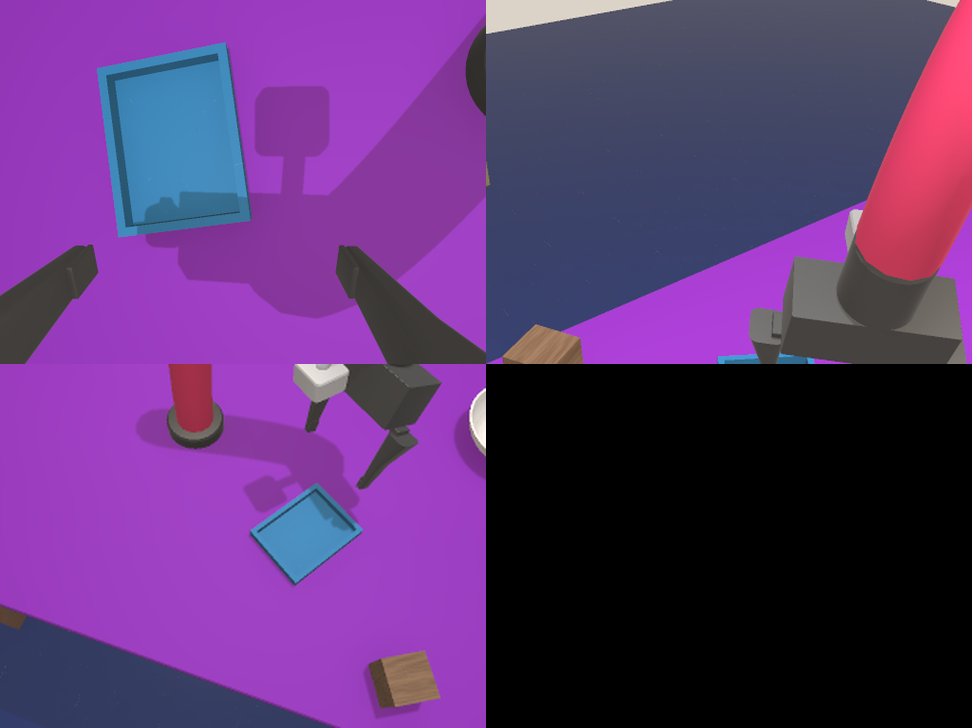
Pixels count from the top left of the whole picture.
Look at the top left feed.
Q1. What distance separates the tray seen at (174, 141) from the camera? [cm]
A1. About 20.8 centimetres

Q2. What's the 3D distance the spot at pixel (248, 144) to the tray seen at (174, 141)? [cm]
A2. About 5.6 centimetres

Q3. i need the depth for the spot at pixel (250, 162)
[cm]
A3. About 20.4 centimetres

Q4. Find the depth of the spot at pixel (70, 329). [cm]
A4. About 22.0 centimetres

